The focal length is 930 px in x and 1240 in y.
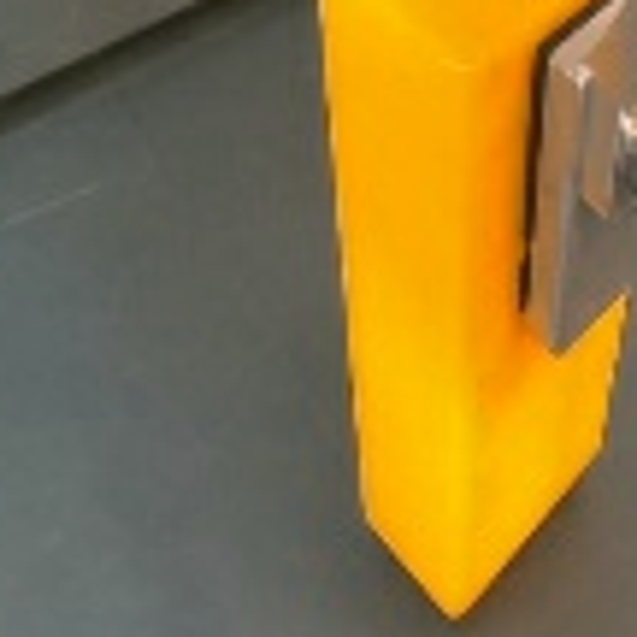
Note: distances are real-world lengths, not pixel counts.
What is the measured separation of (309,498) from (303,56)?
115 mm

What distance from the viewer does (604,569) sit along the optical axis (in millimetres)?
191

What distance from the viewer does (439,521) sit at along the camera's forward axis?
0.548ft

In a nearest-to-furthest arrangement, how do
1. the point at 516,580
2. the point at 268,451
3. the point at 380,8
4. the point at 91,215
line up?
the point at 380,8 → the point at 516,580 → the point at 268,451 → the point at 91,215

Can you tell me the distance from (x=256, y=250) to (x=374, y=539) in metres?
0.07

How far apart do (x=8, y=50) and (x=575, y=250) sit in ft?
0.61

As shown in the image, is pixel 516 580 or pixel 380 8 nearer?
pixel 380 8

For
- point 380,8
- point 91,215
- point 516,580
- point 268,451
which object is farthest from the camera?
point 91,215

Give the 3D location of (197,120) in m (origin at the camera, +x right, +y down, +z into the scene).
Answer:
(-0.033, -0.041, 0.271)

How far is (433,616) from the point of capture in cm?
18.9

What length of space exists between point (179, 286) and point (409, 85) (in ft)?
0.42

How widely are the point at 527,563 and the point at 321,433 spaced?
0.05 m

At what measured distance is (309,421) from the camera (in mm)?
216

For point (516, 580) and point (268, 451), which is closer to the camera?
point (516, 580)

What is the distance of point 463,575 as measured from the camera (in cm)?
17.3

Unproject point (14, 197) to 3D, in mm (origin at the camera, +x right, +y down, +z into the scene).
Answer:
(-79, -23, 261)

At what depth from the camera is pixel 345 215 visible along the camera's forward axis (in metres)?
0.15

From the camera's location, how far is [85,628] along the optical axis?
19.6 centimetres

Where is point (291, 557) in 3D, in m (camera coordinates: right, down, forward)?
(-0.005, 0.039, 0.199)

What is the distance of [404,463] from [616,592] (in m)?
0.06

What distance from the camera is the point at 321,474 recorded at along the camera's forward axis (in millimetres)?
209

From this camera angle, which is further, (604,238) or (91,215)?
(91,215)

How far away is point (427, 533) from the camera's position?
0.567ft
